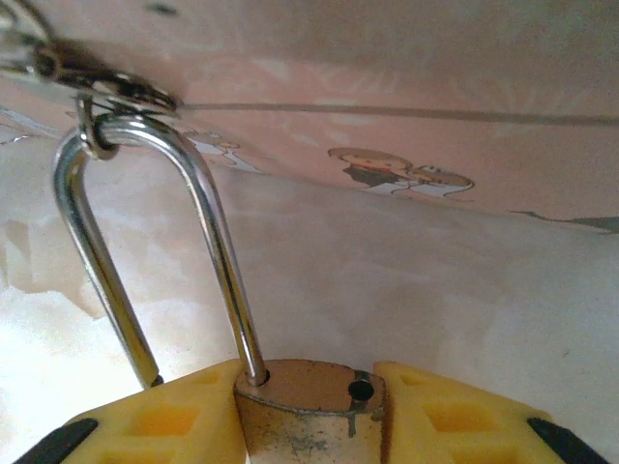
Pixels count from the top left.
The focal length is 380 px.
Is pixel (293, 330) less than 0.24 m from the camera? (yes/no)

Yes.

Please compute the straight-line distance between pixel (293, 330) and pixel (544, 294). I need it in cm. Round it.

6 cm.

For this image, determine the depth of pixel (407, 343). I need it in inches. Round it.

4 in.

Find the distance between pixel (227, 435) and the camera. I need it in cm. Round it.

7 cm.

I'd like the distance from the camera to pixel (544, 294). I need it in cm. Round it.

9 cm.

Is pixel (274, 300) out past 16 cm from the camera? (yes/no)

No.

